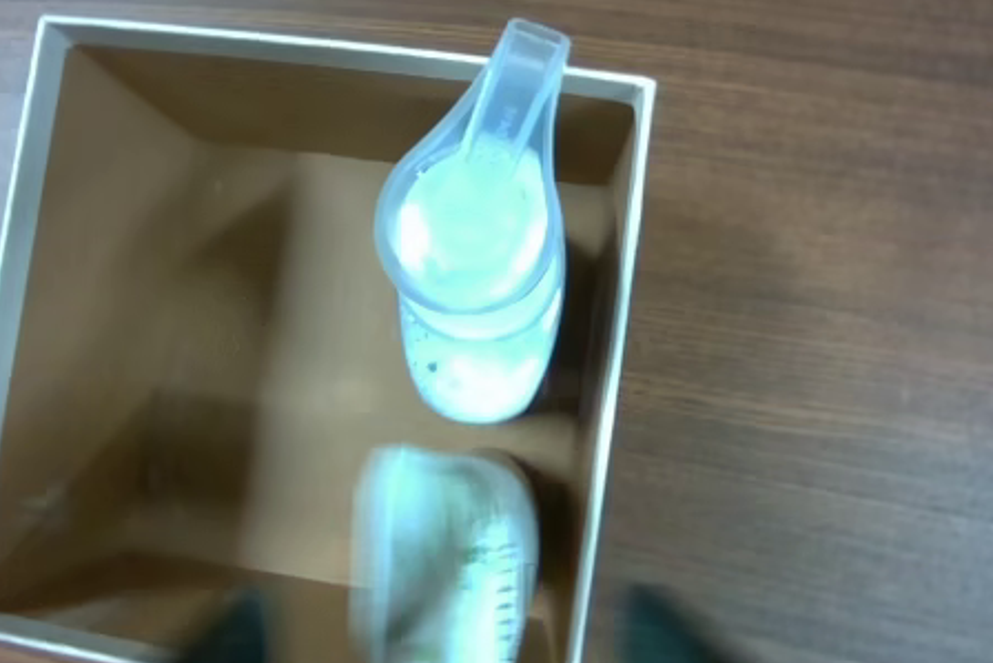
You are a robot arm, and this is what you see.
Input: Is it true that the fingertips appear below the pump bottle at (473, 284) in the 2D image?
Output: yes
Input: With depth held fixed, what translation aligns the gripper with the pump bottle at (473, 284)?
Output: right by 0.1 cm / up by 2.3 cm
